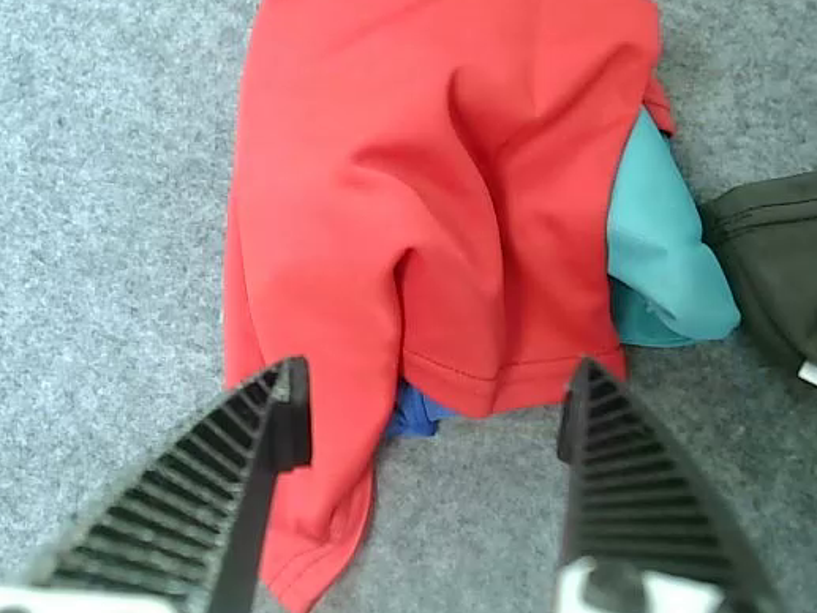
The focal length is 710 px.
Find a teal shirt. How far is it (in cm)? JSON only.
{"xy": [653, 240], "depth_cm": 23.5}
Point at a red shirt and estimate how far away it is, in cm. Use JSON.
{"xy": [433, 146], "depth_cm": 22.3}
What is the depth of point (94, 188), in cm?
34.2
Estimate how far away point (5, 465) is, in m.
0.317
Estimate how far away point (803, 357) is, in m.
0.260
